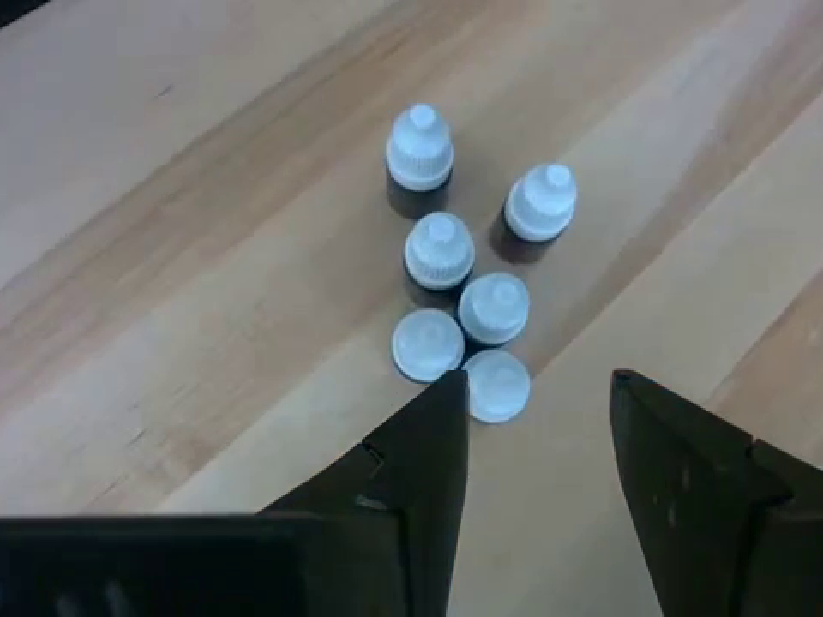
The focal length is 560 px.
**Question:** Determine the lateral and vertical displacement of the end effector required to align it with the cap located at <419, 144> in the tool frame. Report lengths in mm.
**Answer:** Left by 30 millimetres, up by 45 millimetres.

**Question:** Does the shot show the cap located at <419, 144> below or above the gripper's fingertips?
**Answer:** Above.

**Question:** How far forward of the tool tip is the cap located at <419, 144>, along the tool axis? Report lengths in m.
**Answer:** 0.045 metres.

